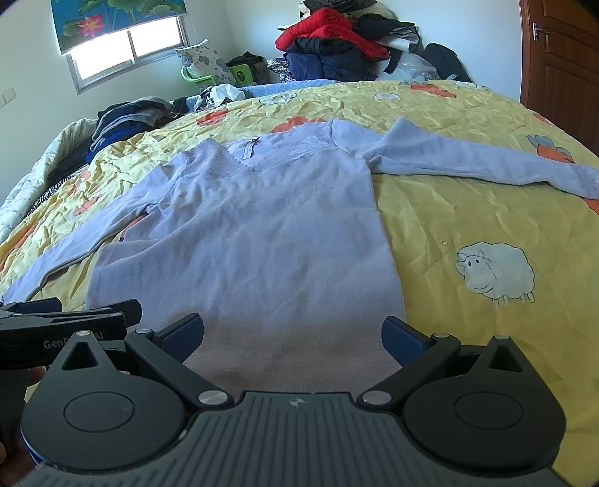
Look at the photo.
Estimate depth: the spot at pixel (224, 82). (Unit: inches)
~76.8in.
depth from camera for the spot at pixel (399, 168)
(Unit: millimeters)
~296mm.
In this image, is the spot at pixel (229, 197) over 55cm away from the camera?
No.
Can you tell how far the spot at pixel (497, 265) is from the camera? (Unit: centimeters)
~18.1cm.
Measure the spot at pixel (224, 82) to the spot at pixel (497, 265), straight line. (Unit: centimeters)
~237.5cm.
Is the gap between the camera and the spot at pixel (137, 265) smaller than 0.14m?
No.
